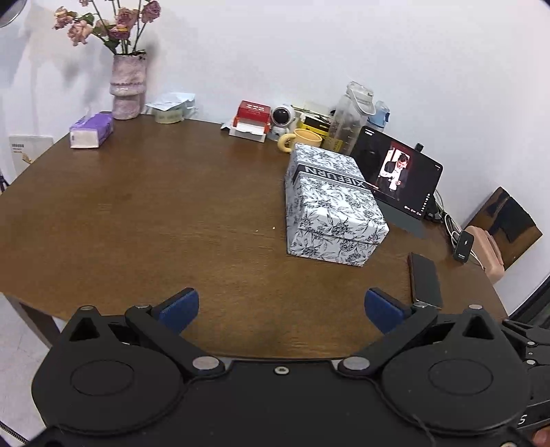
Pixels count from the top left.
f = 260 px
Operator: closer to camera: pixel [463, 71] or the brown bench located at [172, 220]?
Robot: The brown bench located at [172, 220].
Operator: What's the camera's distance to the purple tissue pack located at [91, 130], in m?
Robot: About 0.503 m.
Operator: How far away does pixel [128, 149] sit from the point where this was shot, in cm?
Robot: About 57.6 cm.
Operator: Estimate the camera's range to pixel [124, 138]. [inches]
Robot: About 24.0 in.
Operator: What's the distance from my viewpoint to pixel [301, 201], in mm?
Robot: About 420 mm.
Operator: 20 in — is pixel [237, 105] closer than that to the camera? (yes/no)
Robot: No.
